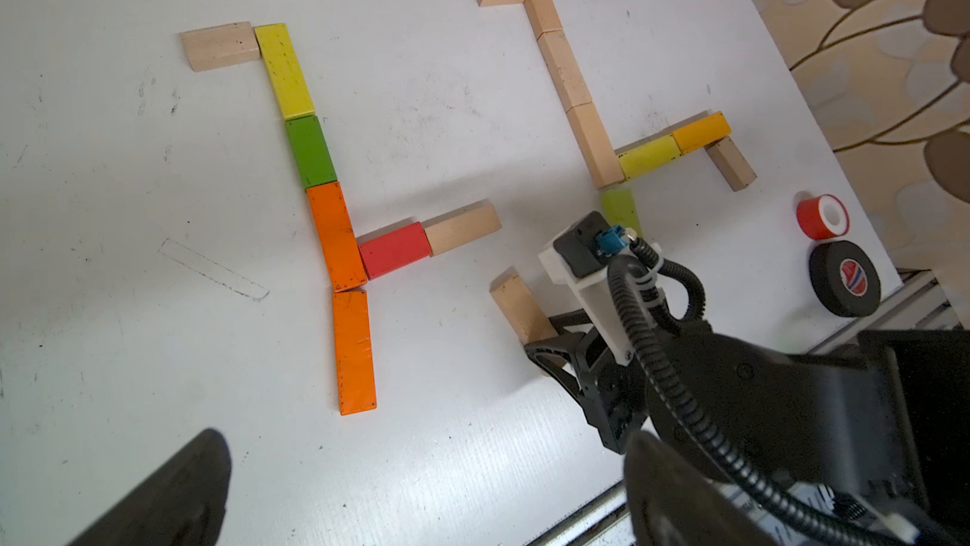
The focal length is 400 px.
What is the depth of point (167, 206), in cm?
32.3
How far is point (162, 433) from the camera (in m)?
0.286
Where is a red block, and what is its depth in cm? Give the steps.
Pixel: (395, 250)
Edges: (363, 262), (427, 238)
Size in the image = √((427 - 363)² + (262 - 238)²) = 68 px
Real size ≈ 6.0 cm
Distance = focal length × real size / size in the image = 400 × 6.0 / 68 = 35.3 cm
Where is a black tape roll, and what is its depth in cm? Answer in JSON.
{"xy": [846, 277], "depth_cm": 47.2}
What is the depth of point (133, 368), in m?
0.291
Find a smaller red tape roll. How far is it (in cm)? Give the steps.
Pixel: (821, 216)
Edges: (799, 223), (847, 211)
Size in the image = √((847 - 799)² + (223 - 211)²) = 49 px
Real size ≈ 5.9 cm
Distance = focal length × real size / size in the image = 400 × 5.9 / 49 = 48.2 cm
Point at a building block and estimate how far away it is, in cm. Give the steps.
Pixel: (338, 235)
Edges: (323, 185), (352, 288)
Size in the image = √((352 - 323)² + (288 - 185)²) = 107 px
Real size ≈ 8.8 cm
Distance = focal length × real size / size in the image = 400 × 8.8 / 107 = 32.9 cm
